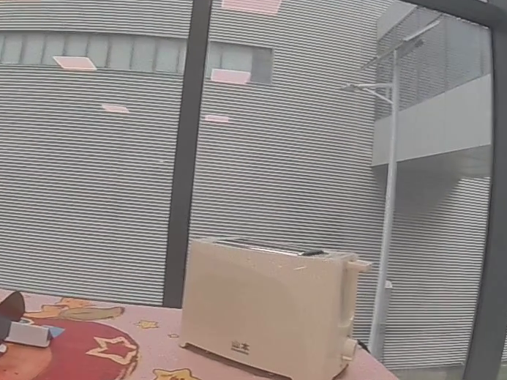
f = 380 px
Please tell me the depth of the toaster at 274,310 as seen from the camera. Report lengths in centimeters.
The camera is 46.5 cm from the toaster at 274,310.
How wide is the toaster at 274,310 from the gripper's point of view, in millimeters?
162 mm
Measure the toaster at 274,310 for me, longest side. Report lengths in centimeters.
It's 23.8 cm long.
